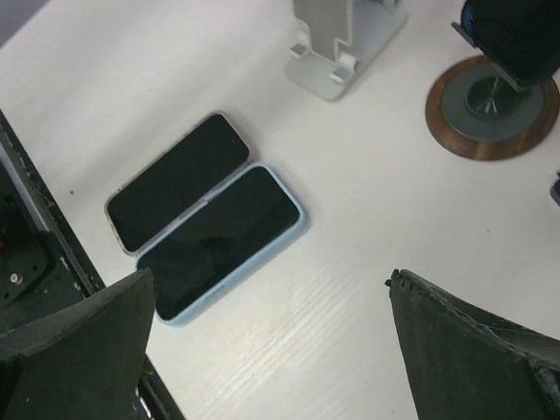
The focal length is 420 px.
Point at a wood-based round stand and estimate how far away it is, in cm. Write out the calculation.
Position in the image: (488, 144)
Edge pixels: (430, 92), (550, 132)
Apparent size = √((550 - 430)² + (132 - 92)²) = 126 px
True size ≈ 9.2 cm
Depth = focal length × true size / apparent size = 420 × 9.2 / 126 = 30.7 cm
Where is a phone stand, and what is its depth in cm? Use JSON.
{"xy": [350, 28], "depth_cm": 31.8}
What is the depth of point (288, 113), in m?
0.378
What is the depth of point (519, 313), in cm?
27.1
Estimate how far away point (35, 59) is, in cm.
52.9
